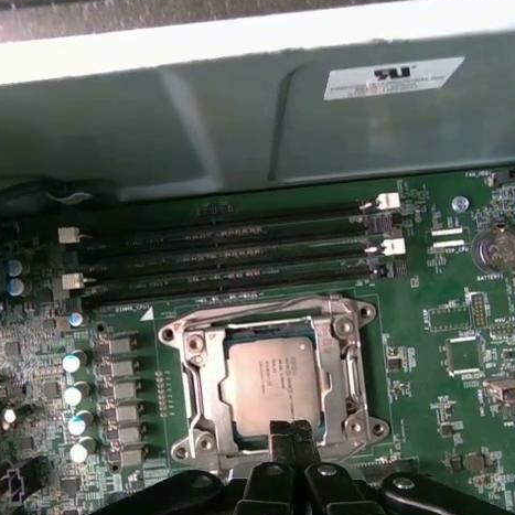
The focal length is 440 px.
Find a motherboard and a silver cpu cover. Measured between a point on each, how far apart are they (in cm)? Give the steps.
Motherboard: at (131, 342), depth ≈ 20.2 cm
Silver cpu cover: at (258, 367), depth ≈ 19.9 cm
Gap across the image ≈ 6.0 cm
Depth gap = 20.2 − 19.9 = 0.3 cm
Distance = √(gap across the image² + depth gap²) = √(6.0² + 0.3²) = 6.0 cm
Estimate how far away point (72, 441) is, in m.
0.205
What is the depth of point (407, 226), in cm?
21.0
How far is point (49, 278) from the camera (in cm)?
20.7
